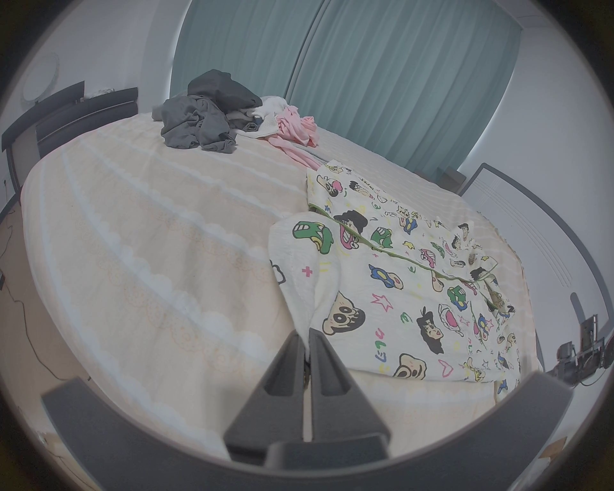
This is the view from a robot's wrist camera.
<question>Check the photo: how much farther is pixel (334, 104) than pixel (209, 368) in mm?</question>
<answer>1043 millimeters</answer>
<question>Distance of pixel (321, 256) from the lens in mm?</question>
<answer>136 millimeters</answer>
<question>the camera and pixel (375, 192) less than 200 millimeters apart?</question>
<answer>no</answer>
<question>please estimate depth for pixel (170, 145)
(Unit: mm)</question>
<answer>254 millimeters</answer>
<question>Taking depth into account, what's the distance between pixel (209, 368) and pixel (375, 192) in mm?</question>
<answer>413 millimeters</answer>
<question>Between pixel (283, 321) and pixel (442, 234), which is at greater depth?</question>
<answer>pixel (442, 234)</answer>
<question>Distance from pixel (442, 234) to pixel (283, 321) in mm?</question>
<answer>441 millimeters</answer>
